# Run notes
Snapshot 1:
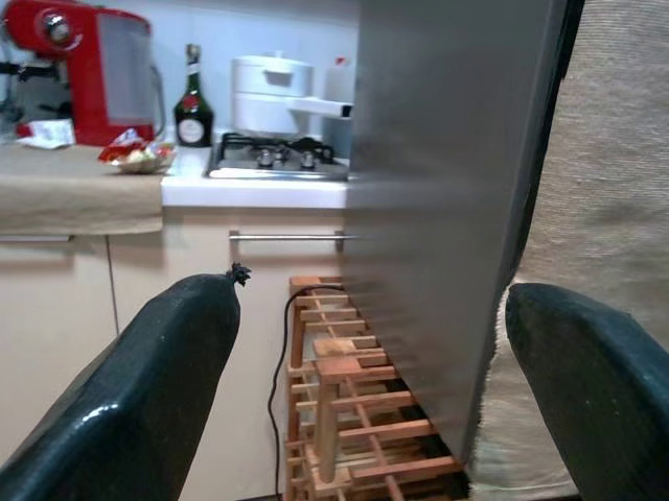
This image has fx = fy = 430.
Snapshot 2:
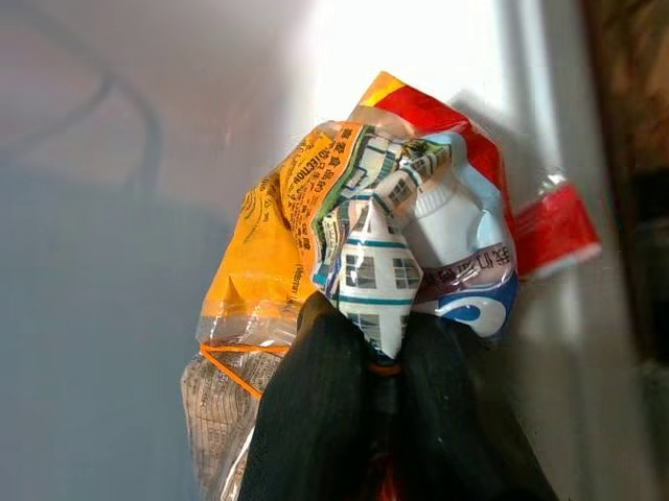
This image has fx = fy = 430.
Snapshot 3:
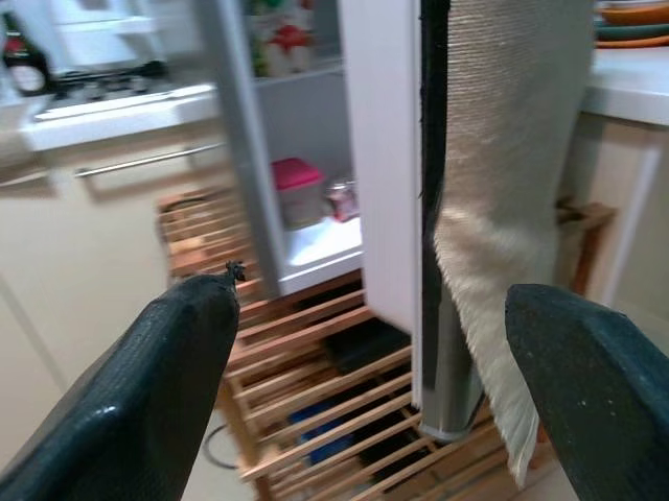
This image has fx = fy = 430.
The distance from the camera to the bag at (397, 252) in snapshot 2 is 7.0 cm.
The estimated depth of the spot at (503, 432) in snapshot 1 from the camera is 28.4 cm.
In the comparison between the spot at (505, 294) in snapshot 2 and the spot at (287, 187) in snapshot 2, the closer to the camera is the spot at (505, 294) in snapshot 2.
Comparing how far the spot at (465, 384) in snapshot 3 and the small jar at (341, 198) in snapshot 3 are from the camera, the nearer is the spot at (465, 384) in snapshot 3.
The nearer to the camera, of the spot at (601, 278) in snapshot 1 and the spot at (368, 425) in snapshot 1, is the spot at (601, 278) in snapshot 1.
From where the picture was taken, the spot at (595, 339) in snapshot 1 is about 7.0 cm away.
